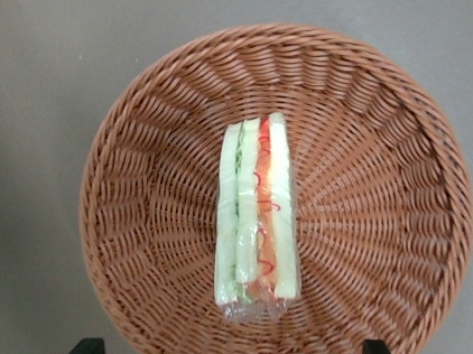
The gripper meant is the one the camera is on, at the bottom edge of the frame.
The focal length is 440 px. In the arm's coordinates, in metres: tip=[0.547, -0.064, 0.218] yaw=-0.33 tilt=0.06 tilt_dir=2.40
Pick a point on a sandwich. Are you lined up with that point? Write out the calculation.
Sandwich: pixel (257, 217)
Where the gripper would land: (257, 272)
Offset right in the picture ≈ -0.002 m
Offset up in the picture ≈ 0.029 m
Picture right, in the arm's axes = (cos(yaw), sin(yaw)) = (cos(-0.33), sin(-0.33)) = (0.946, -0.324)
Picture up, in the arm's axes = (-sin(yaw), cos(yaw)) = (0.324, 0.946)
Move = offset right * picture right + offset up * picture up = -0.002 * (0.946, -0.324) + 0.029 * (0.324, 0.946) = (0.008, 0.028) m
Target = tip + move = (0.547, -0.064) + (0.008, 0.028) = (0.555, -0.036) m
Length of the move = sqrt(0.008^2 + 0.028^2) = 0.029 m
Lined up (within 0.02 m)? 0.029 >= 0.02, so no
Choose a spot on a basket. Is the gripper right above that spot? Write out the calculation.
Basket: pixel (391, 213)
Where the gripper would land: (257, 272)
Offset right in the picture ≈ 0.102 m
Offset up in the picture ≈ 0.018 m
Picture right, in the arm's axes = (cos(yaw), sin(yaw)) = (cos(-0.33), sin(-0.33)) = (0.946, -0.324)
Picture up, in the arm's axes = (-sin(yaw), cos(yaw)) = (0.324, 0.946)
Move = offset right * picture right + offset up * picture up = 0.102 * (0.946, -0.324) + 0.018 * (0.324, 0.946) = (0.102, -0.016) m
Target = tip + move = (0.547, -0.064) + (0.102, -0.016) = (0.649, -0.080) m
Length of the move = sqrt(0.102^2 + (-0.016)^2) = 0.103 m
Lined up (within 0.02 m)? 0.103 >= 0.02, so no
